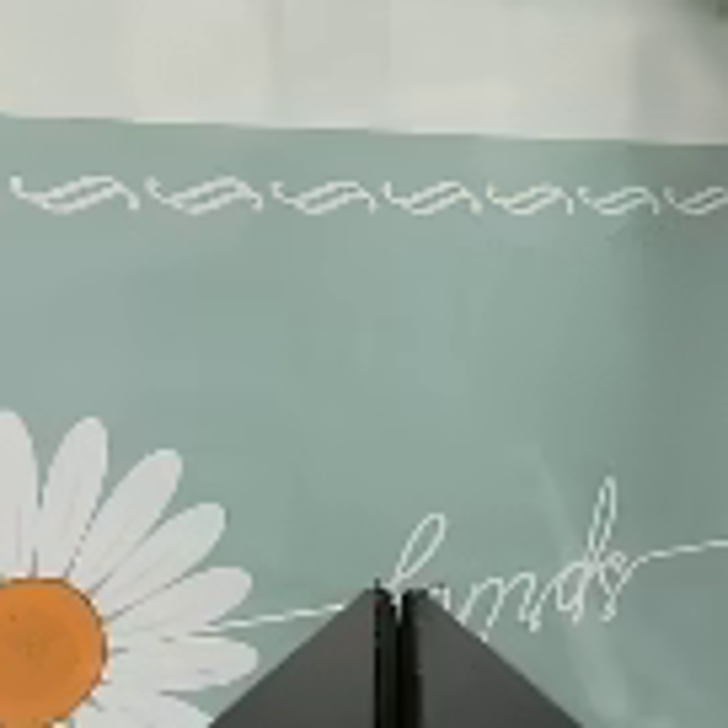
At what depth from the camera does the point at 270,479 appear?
34.4cm

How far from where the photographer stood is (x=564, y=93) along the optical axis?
0.39m

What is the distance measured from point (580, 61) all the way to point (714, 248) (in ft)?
0.25

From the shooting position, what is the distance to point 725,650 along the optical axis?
0.42m

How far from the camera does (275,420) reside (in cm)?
34.6

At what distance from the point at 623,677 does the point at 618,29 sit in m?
0.20

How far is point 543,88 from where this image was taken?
0.39 meters

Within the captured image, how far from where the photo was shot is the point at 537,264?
0.39 m

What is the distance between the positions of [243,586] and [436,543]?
60 millimetres

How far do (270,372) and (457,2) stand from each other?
122 mm

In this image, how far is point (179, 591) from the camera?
33.1 cm

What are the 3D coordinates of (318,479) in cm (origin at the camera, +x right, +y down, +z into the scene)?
(-1.2, 3.1, 35.0)

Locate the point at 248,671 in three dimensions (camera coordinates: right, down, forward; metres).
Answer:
(-0.031, 0.082, 0.338)

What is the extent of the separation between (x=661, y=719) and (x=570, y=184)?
172mm

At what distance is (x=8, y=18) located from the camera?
31.7 centimetres

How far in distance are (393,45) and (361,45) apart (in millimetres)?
10

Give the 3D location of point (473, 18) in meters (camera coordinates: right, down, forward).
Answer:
(0.032, -0.100, 0.379)

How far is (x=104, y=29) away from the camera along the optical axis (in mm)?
328
